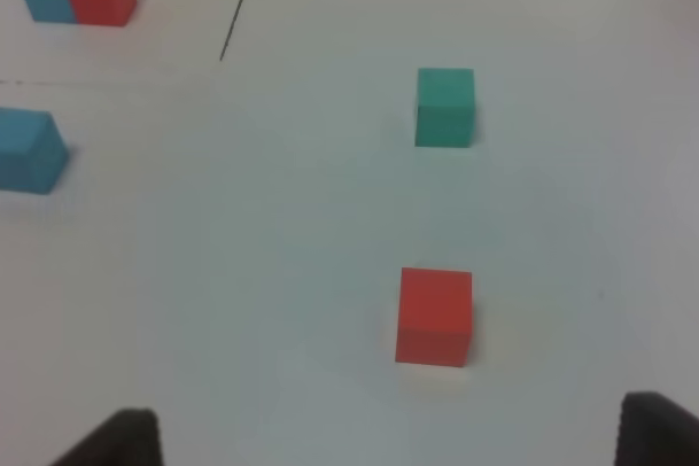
What is the separation between the fingertips and the loose teal-green cube located at 445,108 in centimeters? Use a full sentence.
=> The loose teal-green cube located at 445,108 sits 40.2 centimeters from the gripper's fingertips.
How much left-right adjustment before the fingers are lined up with the loose red cube located at 436,316 in centimeters? Use a full sentence.
=> Taken left-right from the claw, the loose red cube located at 436,316 is located 4.6 centimeters right.
The loose red cube located at 436,316: how far in front of the fingers, along the direction the hand points in centimeters? Use a full sentence.
=> The approach-axis offset between the TCP and the loose red cube located at 436,316 is 23.5 centimeters.
